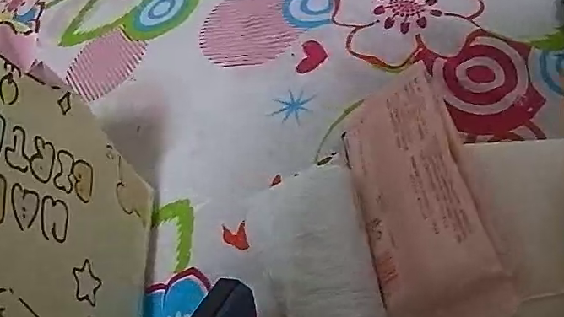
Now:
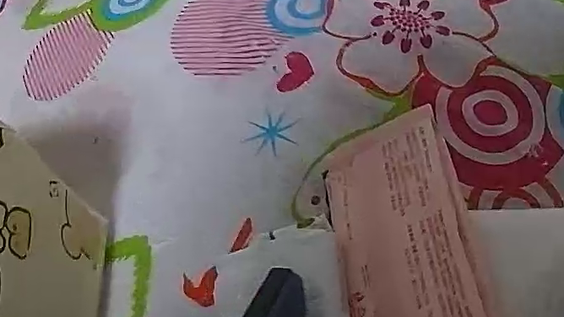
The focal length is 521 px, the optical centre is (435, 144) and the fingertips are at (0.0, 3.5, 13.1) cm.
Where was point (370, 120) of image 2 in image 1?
[377, 88]
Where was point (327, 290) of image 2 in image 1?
[346, 214]
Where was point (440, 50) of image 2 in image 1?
[434, 28]
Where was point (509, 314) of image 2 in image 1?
[500, 220]
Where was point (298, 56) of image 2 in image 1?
[312, 43]
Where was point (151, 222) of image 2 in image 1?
[192, 187]
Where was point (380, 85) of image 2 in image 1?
[384, 61]
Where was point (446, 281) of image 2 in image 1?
[445, 194]
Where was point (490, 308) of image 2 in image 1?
[482, 213]
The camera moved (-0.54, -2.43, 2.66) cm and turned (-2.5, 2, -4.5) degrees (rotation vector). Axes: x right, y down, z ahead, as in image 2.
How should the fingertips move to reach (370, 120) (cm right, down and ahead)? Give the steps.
In image 1: (377, 88)
Lens distortion: small
With the camera's turn undone = (377, 88) rotated by (2.5, -2, 4.5) degrees = (364, 59)
Shift in y = 59 − 120 = -61 px
Pixels from centre = 59 − 144 = -85 px
Depth = (focal length × move down − pixels from centre × move ahead) / shift = (521 × (-2.43) − (-85) × 2.66) / (-61) = (-1266.03 − (-226.1)) / (-61) = -1039.93 / (-61) = 17.0 cm
Right of the camera = (x − centre x) × depth / focal length = (370 − 435) × 17.0 / 521 = -2.1 cm
Down from the camera = (y − centre y) × depth / focal length = (120 − 144) × 17.0 / 521 = -0.8 cm
Offset = (right, down, depth) − fingertips = (-2.1, -0.8, 17.0) − (0.0, 3.5, 13.1) = (-2.1, -4.3, 3.9) cm
Would closing now pinch that exact spot? no
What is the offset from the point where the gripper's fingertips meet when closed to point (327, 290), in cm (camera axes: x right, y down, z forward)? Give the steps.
In image 1: (346, 214)
Lens distortion: small
With the camera's turn undone = (346, 214) rotated by (2.5, -2, 4.5) degrees = (323, 183)
Shift in y = 183 − 290 = -107 px
Pixels from centre = 183 − 144 = 39 px
Depth = (focal length × move down − pixels from centre × move ahead) / shift = (521 × (-2.43) − 39 × 2.66) / (-107) = (-1266.03 − 103.74) / (-107) = -1369.77 / (-107) = 12.8 cm
Right of the camera ≈ -2.8 cm
Down from the camera ≈ 3.7 cm
Offset = (right, down, depth) − fingertips = (-2.8, 3.7, 12.8) − (0.0, 3.5, 13.1) = (-2.8, 0.2, -0.3) cm
Would closing now pinch that exact spot? maybe
